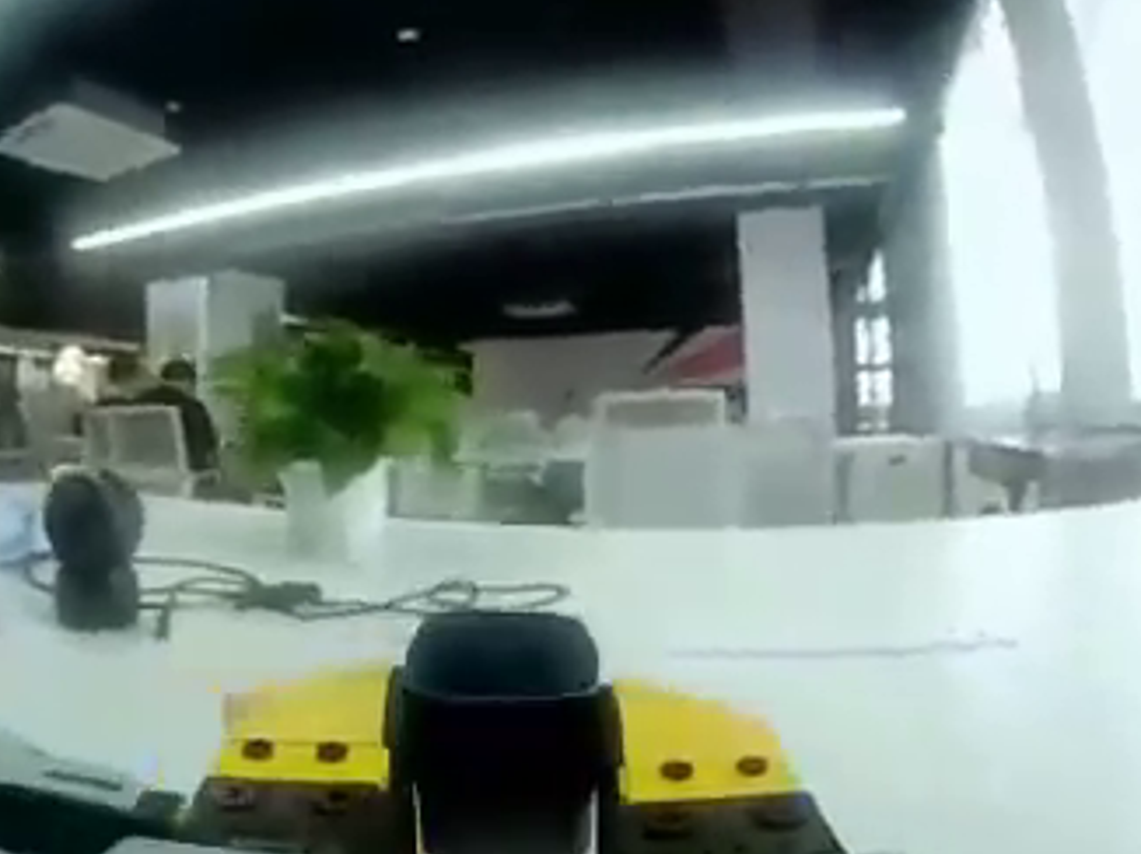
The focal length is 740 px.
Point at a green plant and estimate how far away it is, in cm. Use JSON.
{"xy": [334, 397], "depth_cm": 89.3}
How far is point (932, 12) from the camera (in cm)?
293.1
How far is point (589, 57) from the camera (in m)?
3.40
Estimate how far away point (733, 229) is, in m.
5.42
